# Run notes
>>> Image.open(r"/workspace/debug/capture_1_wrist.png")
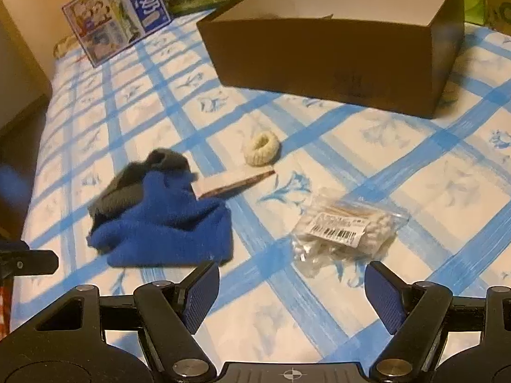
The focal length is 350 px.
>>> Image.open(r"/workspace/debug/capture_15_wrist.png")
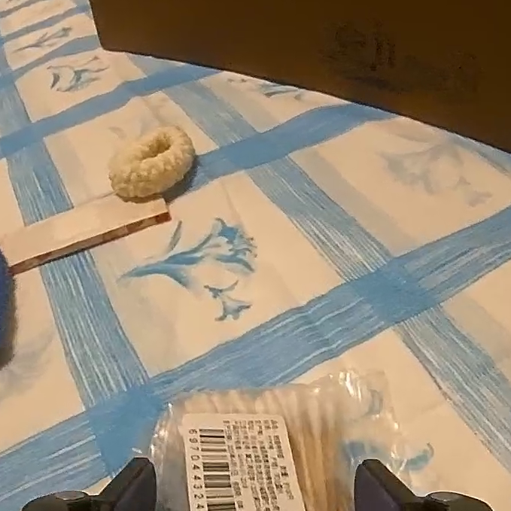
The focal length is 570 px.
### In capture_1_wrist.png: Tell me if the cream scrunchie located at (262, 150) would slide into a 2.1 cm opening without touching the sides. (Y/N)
N

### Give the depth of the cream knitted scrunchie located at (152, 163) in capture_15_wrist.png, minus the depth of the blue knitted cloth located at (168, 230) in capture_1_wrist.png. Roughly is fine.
-7 cm

